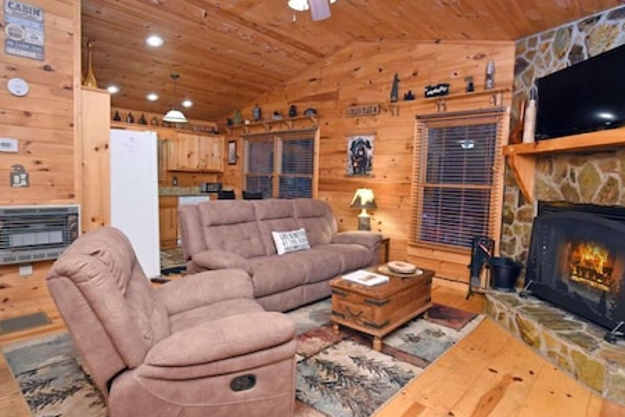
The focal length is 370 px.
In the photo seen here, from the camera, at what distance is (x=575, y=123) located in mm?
2918

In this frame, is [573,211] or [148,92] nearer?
[573,211]

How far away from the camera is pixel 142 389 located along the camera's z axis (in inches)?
56.7

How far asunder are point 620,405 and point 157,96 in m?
6.25

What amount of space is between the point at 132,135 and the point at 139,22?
1.18 metres

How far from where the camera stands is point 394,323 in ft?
9.22

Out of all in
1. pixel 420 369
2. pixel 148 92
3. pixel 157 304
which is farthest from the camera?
pixel 148 92

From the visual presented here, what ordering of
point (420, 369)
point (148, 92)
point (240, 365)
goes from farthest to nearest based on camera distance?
point (148, 92) > point (420, 369) > point (240, 365)

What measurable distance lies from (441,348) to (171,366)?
6.58ft

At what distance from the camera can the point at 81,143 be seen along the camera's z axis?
3.39 meters

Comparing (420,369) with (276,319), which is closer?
(276,319)

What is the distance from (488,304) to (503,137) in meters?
1.77

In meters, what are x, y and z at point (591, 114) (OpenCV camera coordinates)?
(2.05, -0.70, 2.78)

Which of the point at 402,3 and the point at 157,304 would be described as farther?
the point at 402,3

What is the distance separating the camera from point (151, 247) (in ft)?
14.1

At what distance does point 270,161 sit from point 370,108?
2.20m

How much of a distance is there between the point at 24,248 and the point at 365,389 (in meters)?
2.91

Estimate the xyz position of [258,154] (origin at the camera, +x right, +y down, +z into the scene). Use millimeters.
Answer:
(-983, -979, 6772)

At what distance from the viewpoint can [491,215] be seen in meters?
4.09

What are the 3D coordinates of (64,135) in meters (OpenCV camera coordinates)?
(-2.19, -0.65, 3.29)

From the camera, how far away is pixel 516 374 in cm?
242

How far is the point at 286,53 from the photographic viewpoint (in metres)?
5.21

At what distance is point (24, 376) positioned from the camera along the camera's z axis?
2229 millimetres
